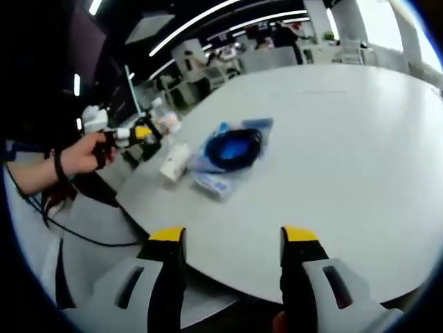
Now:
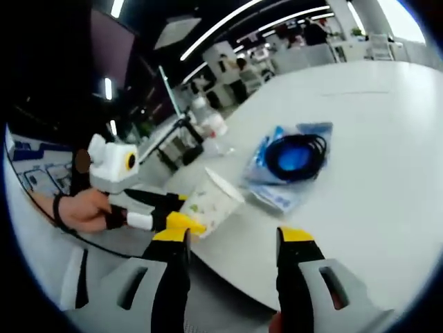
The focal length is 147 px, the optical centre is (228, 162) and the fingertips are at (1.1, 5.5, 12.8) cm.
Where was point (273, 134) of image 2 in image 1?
[218, 129]
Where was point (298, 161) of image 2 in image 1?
[237, 152]
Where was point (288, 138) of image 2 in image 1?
[230, 132]
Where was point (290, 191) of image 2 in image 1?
[227, 178]
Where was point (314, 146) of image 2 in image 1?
[252, 139]
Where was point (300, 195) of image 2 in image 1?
[235, 182]
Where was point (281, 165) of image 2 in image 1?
[222, 156]
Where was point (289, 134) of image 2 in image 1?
[232, 129]
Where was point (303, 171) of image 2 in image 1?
[240, 161]
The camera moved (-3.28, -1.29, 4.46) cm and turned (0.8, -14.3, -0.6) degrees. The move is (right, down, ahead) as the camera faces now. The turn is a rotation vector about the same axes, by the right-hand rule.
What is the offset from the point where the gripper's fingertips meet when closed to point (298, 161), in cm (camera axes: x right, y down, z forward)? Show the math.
Match in image 1: (237, 152)
Lens distortion: too large to triangulate
Estimated depth ≈ 24.2 cm
Right of the camera ≈ 12.5 cm
Down from the camera ≈ -0.2 cm
Offset = (right, down, depth) - fingertips = (12.5, -0.2, 24.2) - (1.1, 5.5, 12.8) = (11.4, -5.7, 11.4) cm
If I closed now, would that point be between the fingertips? no
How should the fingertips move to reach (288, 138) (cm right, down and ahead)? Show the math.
Match in image 1: (230, 132)
Lens distortion: too large to triangulate
Estimated depth ≈ 27.4 cm
Right of the camera ≈ 11.9 cm
Down from the camera ≈ -4.8 cm
Offset = (right, down, depth) - fingertips = (11.9, -4.8, 27.4) - (1.1, 5.5, 12.8) = (10.8, -10.3, 14.6) cm
If I closed now, would that point be between the fingertips? no
